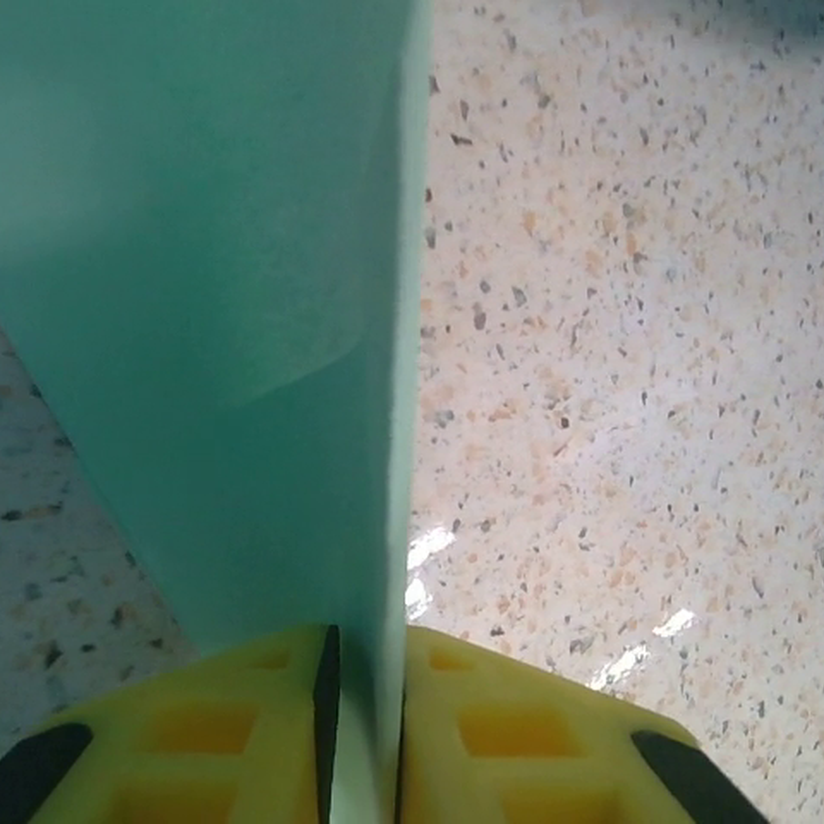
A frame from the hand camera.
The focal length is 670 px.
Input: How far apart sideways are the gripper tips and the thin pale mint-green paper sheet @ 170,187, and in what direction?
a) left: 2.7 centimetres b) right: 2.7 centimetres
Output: a
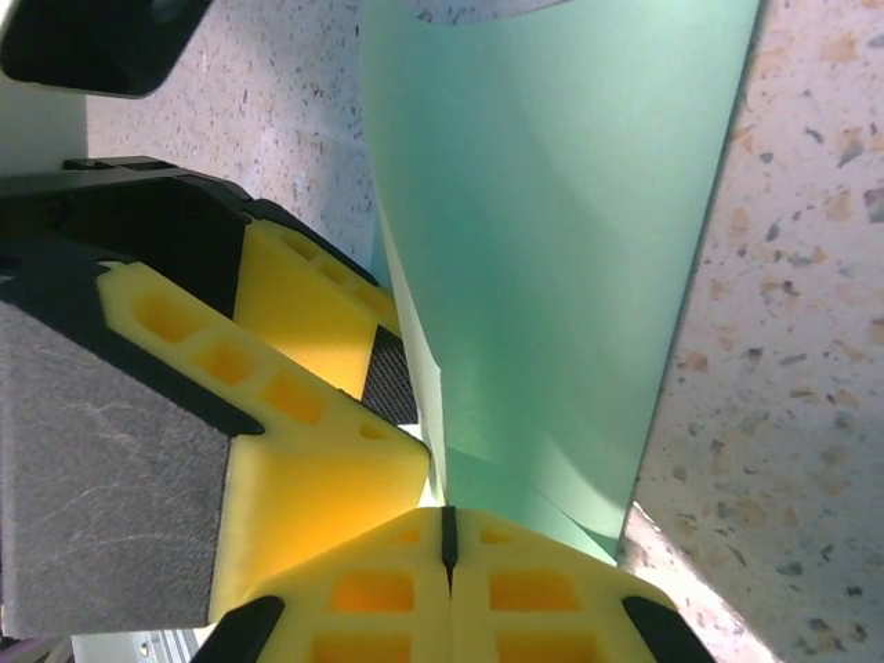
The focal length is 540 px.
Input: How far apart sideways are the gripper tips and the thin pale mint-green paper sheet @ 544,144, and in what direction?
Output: right: 1.9 centimetres
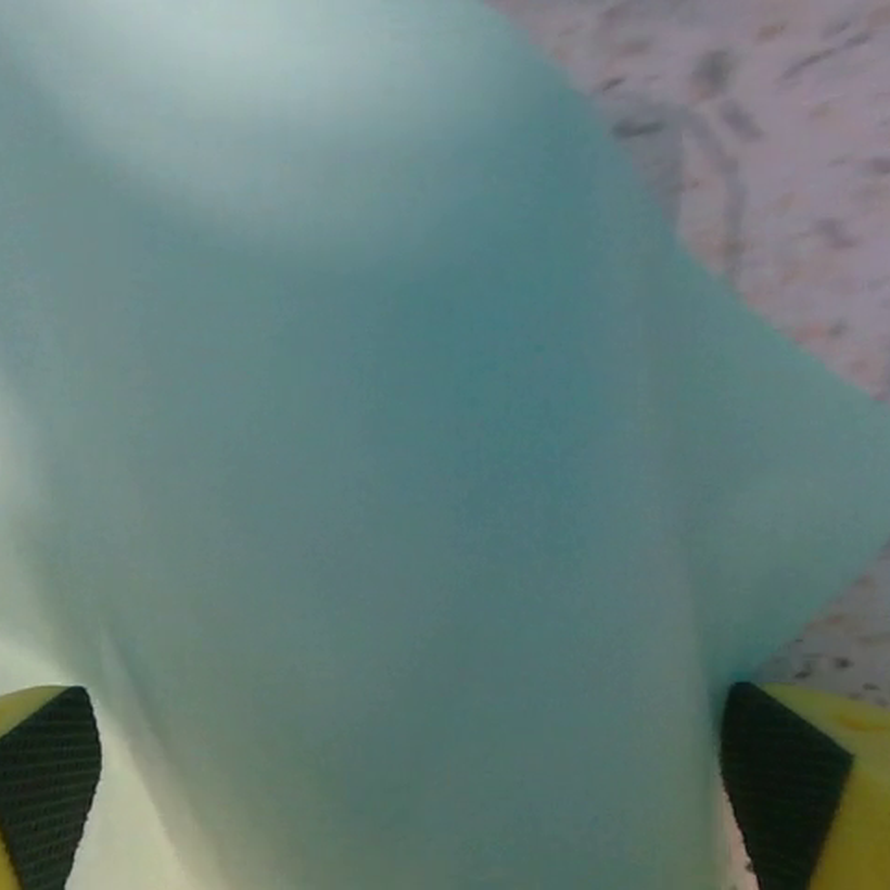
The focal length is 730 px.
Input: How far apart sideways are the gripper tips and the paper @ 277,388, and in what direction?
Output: left: 1.6 centimetres
